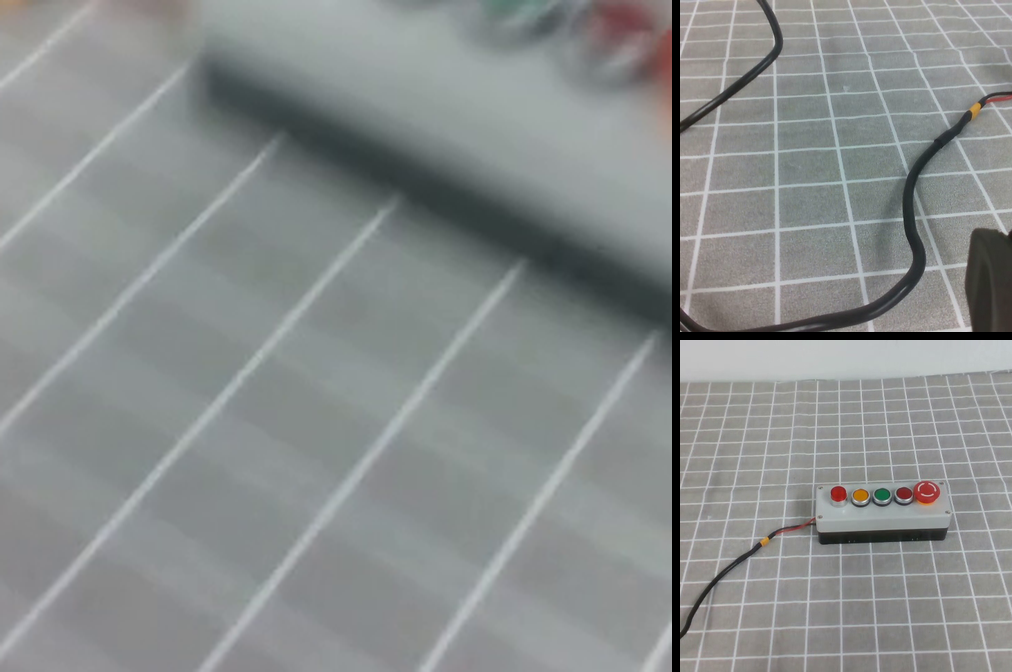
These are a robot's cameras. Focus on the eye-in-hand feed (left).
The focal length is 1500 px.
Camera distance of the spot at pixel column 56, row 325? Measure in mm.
Approximately 467 millimeters
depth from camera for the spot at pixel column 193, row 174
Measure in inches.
Approximately 19.8 inches
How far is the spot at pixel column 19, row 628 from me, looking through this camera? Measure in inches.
Approximately 16.0 inches
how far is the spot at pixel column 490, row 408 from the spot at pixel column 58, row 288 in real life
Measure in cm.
Approximately 14.1 centimeters
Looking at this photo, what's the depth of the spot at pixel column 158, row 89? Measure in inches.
Approximately 20.7 inches
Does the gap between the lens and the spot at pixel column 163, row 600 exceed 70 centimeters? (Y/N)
N
